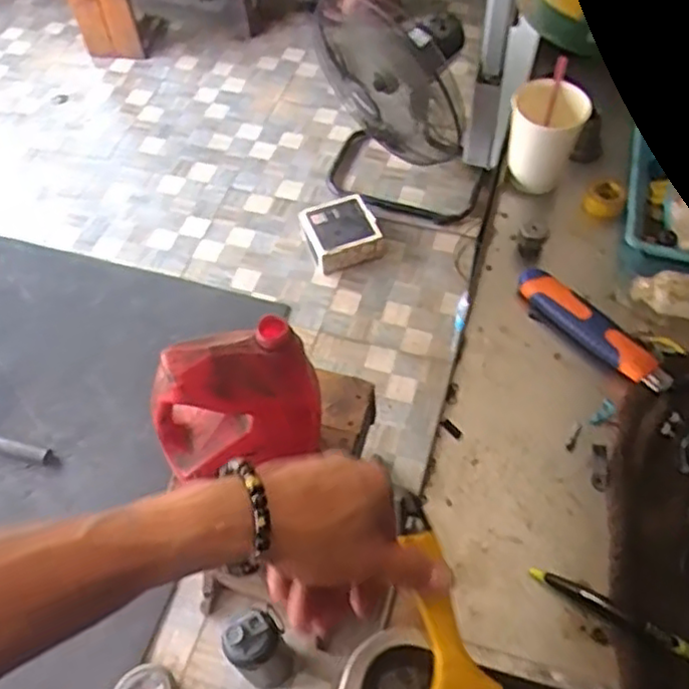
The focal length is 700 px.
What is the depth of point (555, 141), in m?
0.663
